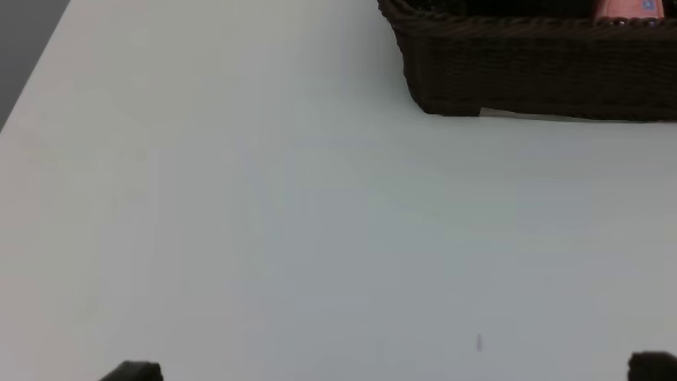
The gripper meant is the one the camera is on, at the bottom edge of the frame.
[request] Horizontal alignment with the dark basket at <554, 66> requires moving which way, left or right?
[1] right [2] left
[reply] [1] right
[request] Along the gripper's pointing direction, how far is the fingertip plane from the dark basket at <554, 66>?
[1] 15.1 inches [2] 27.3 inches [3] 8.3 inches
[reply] [1] 15.1 inches
